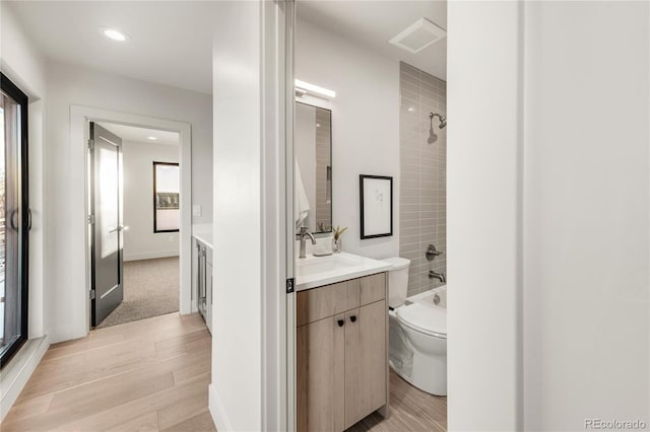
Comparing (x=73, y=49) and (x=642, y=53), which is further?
(x=73, y=49)

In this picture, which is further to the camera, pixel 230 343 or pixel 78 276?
pixel 78 276

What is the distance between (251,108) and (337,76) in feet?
3.90

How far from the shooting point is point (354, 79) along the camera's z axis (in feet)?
7.15

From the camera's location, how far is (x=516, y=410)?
32 cm

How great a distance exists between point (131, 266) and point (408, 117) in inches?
214

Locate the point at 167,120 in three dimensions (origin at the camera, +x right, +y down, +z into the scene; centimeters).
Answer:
(-163, -99, 286)

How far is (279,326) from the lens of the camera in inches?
43.3

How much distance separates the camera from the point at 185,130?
9.73ft

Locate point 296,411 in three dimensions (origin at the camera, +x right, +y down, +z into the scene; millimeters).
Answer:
(-126, 852, 1211)

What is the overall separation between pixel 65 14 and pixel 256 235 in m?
2.12

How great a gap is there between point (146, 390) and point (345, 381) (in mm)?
1403

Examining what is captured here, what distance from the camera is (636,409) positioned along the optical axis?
0.82 ft

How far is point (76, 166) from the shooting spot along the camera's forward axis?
96.7 inches

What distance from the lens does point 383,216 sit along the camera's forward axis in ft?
7.68

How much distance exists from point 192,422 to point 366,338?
113 cm

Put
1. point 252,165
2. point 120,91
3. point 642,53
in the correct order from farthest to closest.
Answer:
point 120,91 → point 252,165 → point 642,53

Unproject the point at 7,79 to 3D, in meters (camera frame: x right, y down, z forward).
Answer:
(-2.05, -0.88, 1.79)

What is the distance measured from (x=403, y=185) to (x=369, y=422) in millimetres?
1782

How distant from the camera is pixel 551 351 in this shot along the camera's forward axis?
0.30m

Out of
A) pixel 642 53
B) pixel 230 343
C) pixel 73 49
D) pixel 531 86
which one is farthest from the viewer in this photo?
pixel 73 49

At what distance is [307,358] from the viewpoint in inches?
50.2

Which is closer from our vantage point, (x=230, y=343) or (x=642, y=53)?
(x=642, y=53)
